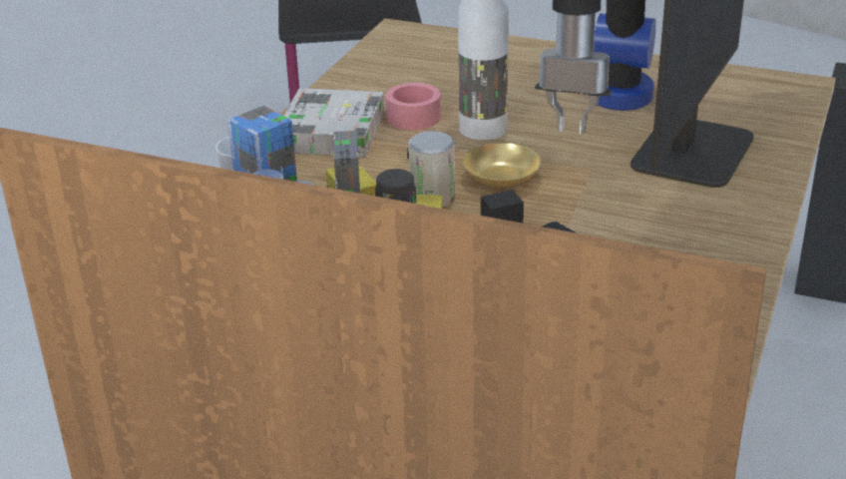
Looking at this photo, is the spot at [675, 347] farther from the camera than the spot at [278, 105]? Reply YES or NO.
NO.
Looking at this photo, is the spot at [651, 91] farther from the camera than the monitor at [680, 90]? Reply YES or NO.
YES.
Please report the distance between the lens and the bowl at [501, 164]. (in m) Round it.
About 2.1 m from the camera.
Find the depth of the box at [331, 116]. (in m) Round it.
It's 2.2 m away.
what's the real distance the monitor at [680, 90] to the box at [331, 116]
(in m) Round it.
About 0.6 m apart.
Compute the depth of the spot at [456, 185] in camera coordinates. (in m) Round it.
The depth is 2.1 m.
